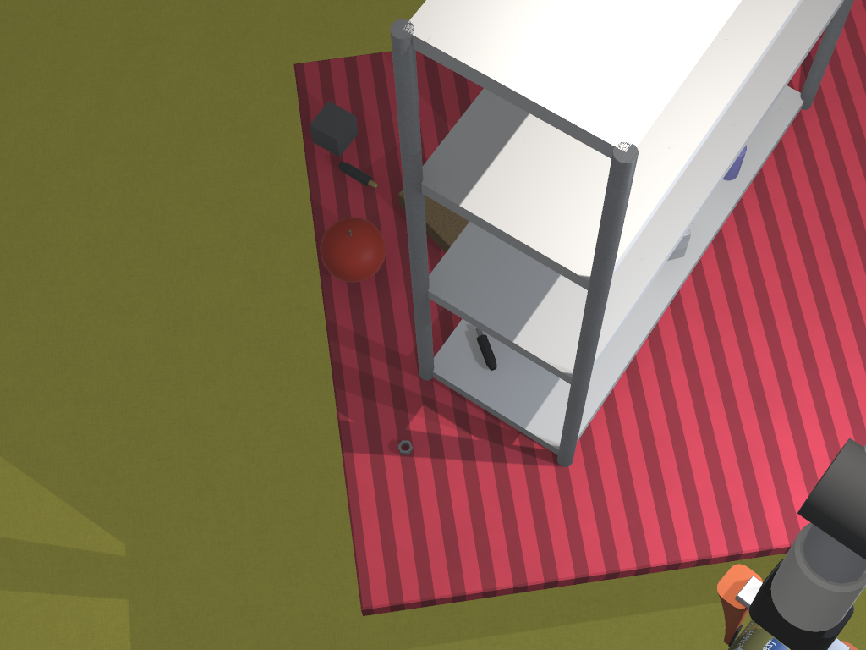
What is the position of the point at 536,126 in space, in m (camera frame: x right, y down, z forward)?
(0.080, -0.154, 1.081)

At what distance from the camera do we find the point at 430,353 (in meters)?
1.362

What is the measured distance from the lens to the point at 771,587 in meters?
1.023

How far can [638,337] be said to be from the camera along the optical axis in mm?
1418

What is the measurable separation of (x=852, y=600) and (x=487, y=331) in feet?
1.314

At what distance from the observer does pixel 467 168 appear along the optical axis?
1.067 metres

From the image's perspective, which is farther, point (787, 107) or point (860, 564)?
point (787, 107)

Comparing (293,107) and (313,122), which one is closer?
(313,122)

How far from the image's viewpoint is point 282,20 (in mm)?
2536

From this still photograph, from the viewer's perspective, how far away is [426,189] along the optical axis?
106.6cm

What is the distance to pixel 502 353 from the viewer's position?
141.4 centimetres

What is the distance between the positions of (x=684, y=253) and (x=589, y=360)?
359 mm

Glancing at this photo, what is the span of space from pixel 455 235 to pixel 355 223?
0.108m

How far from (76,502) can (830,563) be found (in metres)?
1.486

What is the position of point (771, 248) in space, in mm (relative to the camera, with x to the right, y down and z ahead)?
(359, -81, 1473)

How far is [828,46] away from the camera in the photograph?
4.706 ft

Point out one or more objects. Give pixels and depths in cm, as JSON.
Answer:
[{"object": "cube", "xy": [334, 129], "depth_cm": 150.4}]

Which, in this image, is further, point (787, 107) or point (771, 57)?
point (787, 107)
